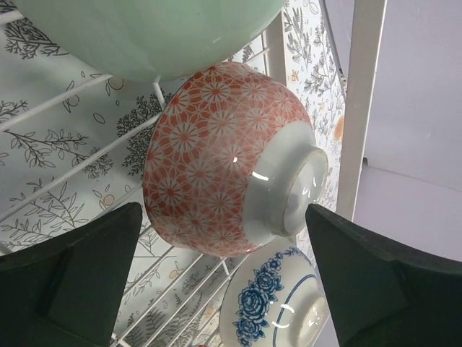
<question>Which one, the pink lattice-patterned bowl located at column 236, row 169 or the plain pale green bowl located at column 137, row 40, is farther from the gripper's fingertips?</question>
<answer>the plain pale green bowl</answer>
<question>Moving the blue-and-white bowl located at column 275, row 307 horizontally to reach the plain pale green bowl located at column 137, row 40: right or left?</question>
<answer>left</answer>
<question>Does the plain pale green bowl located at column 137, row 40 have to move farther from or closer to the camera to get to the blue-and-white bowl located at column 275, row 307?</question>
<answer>farther</answer>
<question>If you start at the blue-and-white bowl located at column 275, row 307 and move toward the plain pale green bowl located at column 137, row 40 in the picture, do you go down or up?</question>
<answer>up</answer>
